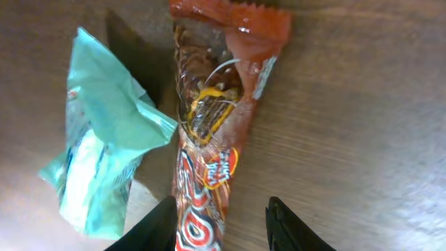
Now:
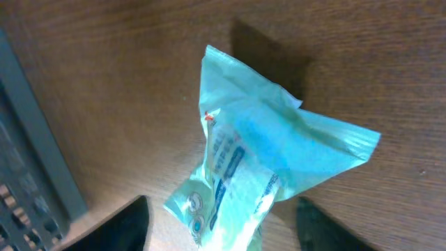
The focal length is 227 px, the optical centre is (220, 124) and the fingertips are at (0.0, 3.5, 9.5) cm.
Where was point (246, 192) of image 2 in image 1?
[86, 159]
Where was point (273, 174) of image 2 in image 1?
[104, 145]
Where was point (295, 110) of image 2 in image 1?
[135, 98]
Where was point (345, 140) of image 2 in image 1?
[162, 127]
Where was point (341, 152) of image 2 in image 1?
[158, 135]
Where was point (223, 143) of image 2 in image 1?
[76, 116]
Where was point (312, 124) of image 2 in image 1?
[142, 110]
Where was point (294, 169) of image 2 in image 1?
[121, 142]
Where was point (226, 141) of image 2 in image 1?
[79, 115]
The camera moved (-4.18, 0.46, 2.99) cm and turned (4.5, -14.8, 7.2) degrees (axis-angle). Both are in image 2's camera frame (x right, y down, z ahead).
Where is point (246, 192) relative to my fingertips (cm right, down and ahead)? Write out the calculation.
Match in image 1: (86, 159)
Lens distortion: small
Corrected for the turn = (86, 159) rotated by (-4.5, 14.8, -7.2) degrees = (160, 185)
Disparity in x = 160 - 246 = -86 px
Pixels from centre = 160 - 220 = -60 px
Depth = (focal length × move right - pixels from centre × move ahead) / disparity = (227 × (-4.18) - (-60) × 2.99) / (-86) = (-948.86 - (-179.4)) / (-86) = -769.46 / (-86) = 8.9 cm
Right of the camera = (x - centre x) × depth / focal length = (246 - 220) × 8.9 / 227 = 1.0 cm
Down from the camera = (y - centre y) × depth / focal length = (192 - 124) × 8.9 / 227 = 2.7 cm
From the fingertips = (right, down, depth) - fingertips = (1.0, 2.7, 8.9) - (0.0, 3.5, 9.5) = (1.0, -0.8, -0.6) cm
Between the fingers? yes
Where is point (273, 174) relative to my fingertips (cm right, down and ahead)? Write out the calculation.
Match in image 1: (104, 145)
Lens distortion: small
Corrected for the turn = (104, 145) rotated by (-4.5, 14.8, -7.2) degrees = (174, 170)
Disparity in x = 174 - 273 = -99 px
Pixels from centre = 174 - 220 = -46 px
Depth = (focal length × move right - pixels from centre × move ahead) / disparity = (227 × (-4.18) - (-46) × 2.99) / (-99) = (-948.86 - (-137.54)) / (-99) = -811.32 / (-99) = 8.2 cm
Right of the camera = (x - centre x) × depth / focal length = (273 - 220) × 8.2 / 227 = 1.9 cm
Down from the camera = (y - centre y) × depth / focal length = (174 - 124) × 8.2 / 227 = 1.8 cm
From the fingertips = (right, down, depth) - fingertips = (1.9, 1.8, 8.2) - (0.0, 3.5, 9.5) = (1.9, -1.7, -1.3) cm
Between the fingers? no
